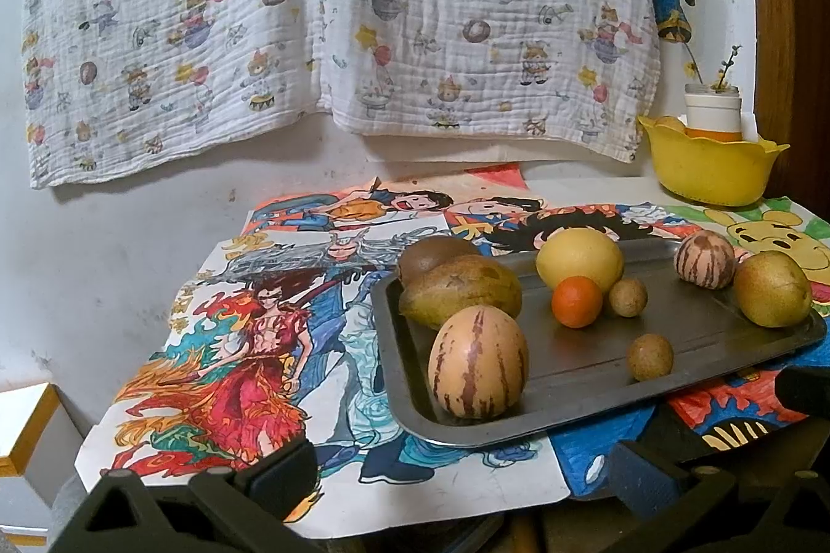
(1) Not the length, the width: how wide is the striped melon @ (477, 365)?
(A) 3.4 inches (B) 1.8 inches
Solution: B
(2) Does the metal tray @ (580, 373) or the striped melon @ (477, 365) sit farther from the camera?
(A) the striped melon (B) the metal tray
Solution: B
